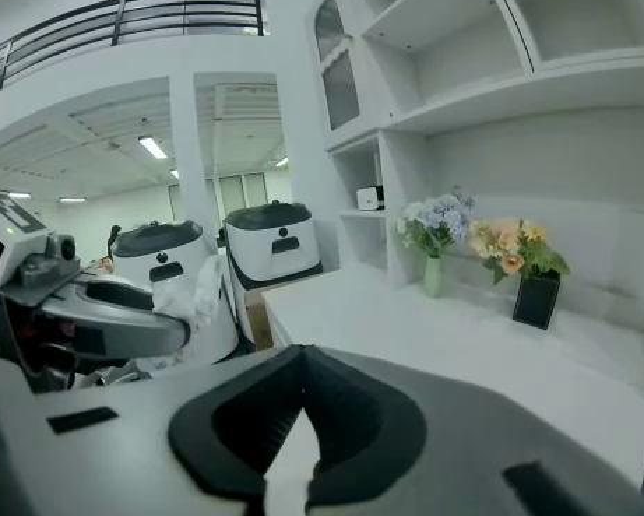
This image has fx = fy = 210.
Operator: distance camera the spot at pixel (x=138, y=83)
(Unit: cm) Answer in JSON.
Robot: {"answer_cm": 105.8}
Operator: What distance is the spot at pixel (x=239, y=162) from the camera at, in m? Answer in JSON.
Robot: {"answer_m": 3.703}
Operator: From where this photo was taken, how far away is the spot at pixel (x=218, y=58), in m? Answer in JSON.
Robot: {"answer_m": 1.284}
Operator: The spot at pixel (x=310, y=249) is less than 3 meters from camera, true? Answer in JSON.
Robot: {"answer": true}
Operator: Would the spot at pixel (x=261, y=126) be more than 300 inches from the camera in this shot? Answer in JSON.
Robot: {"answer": false}
